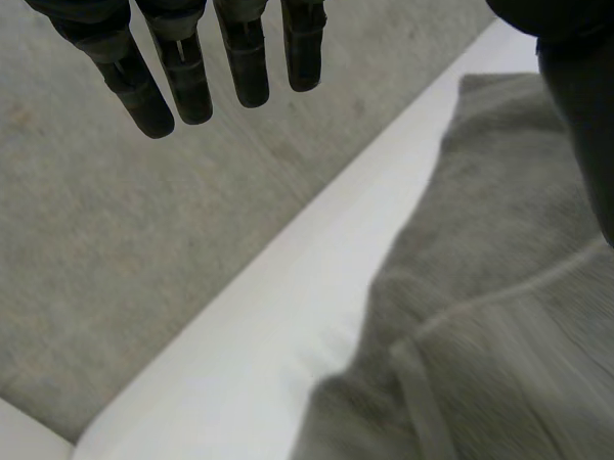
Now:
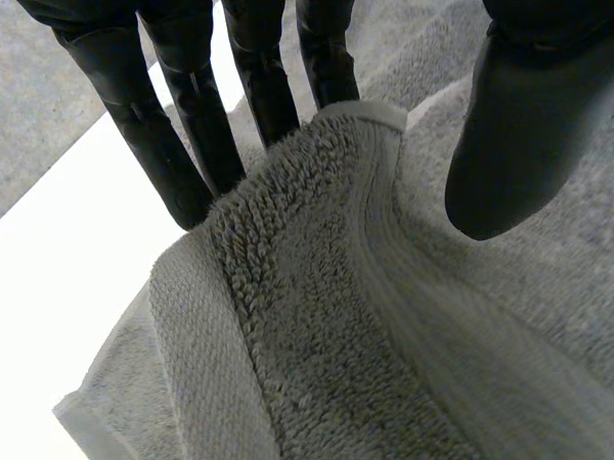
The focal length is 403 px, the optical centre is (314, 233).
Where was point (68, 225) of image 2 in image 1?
[240, 348]
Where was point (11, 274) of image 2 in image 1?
[191, 388]
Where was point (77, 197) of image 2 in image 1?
[247, 322]
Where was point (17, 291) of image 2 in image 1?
[196, 407]
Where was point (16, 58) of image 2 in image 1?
[212, 205]
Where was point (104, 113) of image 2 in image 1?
[268, 245]
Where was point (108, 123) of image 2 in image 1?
[272, 254]
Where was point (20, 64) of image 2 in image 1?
[214, 209]
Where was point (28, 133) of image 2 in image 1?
[210, 262]
